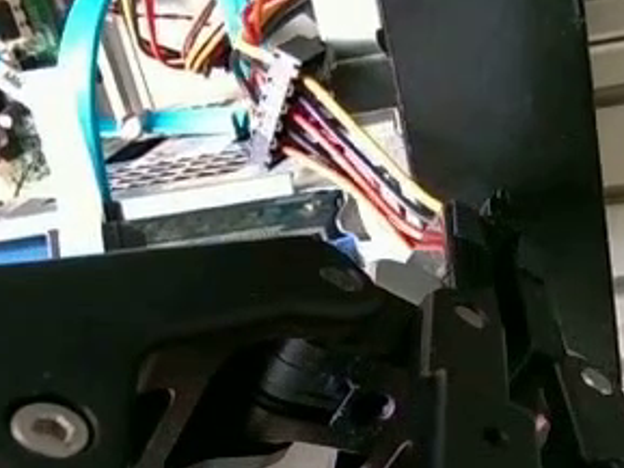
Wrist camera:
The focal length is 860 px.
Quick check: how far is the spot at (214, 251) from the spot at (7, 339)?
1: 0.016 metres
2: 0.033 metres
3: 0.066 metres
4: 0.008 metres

2

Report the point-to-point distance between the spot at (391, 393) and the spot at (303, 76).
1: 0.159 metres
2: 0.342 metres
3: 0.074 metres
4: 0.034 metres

3

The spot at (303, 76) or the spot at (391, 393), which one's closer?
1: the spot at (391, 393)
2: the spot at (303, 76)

1

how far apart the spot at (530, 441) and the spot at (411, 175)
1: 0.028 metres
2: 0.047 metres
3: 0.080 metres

3

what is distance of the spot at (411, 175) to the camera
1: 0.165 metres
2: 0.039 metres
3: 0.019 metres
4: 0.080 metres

1

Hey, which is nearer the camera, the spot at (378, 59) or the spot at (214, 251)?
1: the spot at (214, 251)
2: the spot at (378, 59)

1

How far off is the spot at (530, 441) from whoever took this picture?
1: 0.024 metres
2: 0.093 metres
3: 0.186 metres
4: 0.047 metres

2

